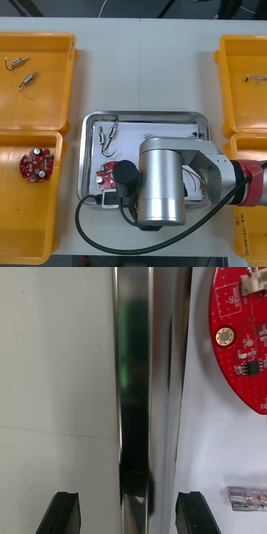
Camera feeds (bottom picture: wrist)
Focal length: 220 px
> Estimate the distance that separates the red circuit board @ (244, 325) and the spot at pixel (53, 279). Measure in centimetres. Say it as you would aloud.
Eight centimetres.
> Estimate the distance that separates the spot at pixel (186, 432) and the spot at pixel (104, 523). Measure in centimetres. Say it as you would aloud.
Nine centimetres.
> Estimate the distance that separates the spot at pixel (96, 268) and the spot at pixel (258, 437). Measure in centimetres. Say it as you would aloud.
Ten centimetres.
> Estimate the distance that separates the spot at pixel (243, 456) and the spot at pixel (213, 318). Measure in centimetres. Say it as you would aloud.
Seven centimetres.
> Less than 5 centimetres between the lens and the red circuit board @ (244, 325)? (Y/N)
N.
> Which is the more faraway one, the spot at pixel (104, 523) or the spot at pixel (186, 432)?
The spot at pixel (104, 523).
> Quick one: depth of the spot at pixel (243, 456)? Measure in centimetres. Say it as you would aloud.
Ten centimetres.
